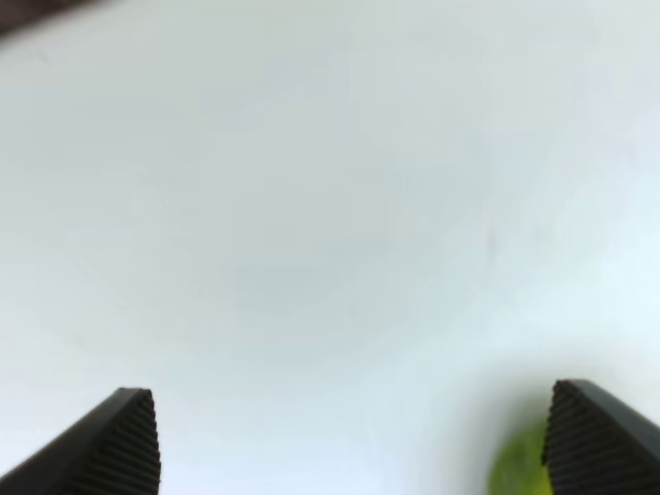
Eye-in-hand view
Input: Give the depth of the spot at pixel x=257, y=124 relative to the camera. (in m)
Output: 0.242 meters
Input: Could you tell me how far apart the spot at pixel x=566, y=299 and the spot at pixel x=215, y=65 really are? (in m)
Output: 0.162 meters
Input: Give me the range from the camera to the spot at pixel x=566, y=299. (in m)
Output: 0.239 meters
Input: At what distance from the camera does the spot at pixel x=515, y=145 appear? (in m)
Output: 0.239 meters
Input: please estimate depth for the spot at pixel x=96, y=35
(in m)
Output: 0.243 meters
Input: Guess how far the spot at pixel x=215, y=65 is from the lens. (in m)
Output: 0.243 meters
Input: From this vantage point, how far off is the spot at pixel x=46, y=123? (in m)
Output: 0.245 meters
